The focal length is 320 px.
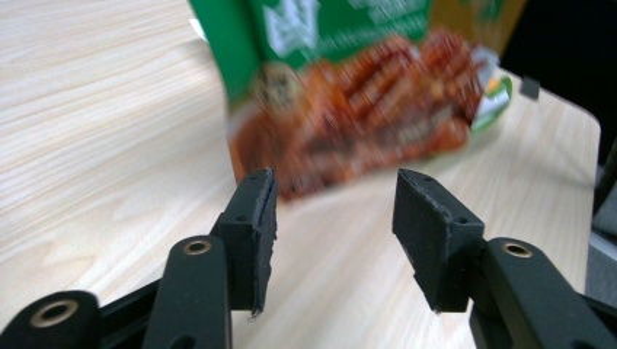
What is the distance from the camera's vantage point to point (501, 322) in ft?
0.205

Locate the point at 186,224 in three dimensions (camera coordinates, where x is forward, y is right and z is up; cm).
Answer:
(18.5, -7.1, -2.9)

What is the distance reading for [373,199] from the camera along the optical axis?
8.79 inches

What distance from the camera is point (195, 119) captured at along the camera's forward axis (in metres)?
0.239

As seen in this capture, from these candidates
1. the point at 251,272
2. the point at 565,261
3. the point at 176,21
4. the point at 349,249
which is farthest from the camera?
the point at 176,21

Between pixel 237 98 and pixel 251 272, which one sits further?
pixel 237 98

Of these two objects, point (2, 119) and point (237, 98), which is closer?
point (237, 98)

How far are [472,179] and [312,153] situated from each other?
0.153m

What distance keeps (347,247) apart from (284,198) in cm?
4.9

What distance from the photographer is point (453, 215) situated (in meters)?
0.073

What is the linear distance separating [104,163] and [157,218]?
56mm

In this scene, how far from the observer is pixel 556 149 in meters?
0.308

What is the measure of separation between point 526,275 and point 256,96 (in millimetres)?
122

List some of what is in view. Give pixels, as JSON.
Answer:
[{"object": "packet", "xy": [364, 95]}]

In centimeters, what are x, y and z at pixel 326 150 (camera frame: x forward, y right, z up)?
(18.3, 1.0, 1.4)

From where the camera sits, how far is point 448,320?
17.8 centimetres

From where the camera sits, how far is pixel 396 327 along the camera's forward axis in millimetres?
170

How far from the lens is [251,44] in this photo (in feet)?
0.432
